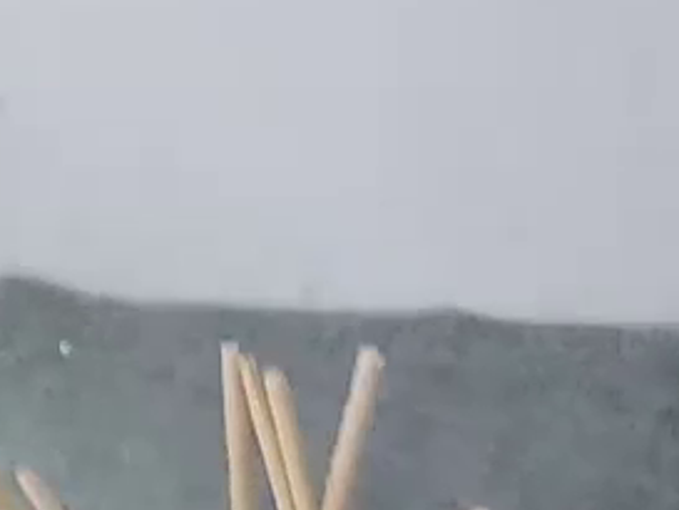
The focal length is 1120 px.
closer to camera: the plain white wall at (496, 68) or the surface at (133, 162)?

The plain white wall at (496, 68).

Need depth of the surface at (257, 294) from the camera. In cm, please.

Around 66.4 cm.

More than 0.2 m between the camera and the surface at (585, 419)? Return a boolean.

True

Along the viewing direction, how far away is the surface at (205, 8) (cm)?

Around 54.0 cm.

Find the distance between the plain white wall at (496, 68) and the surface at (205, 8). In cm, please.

Around 14.2 cm.

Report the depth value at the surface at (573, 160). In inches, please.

Around 20.1 in.

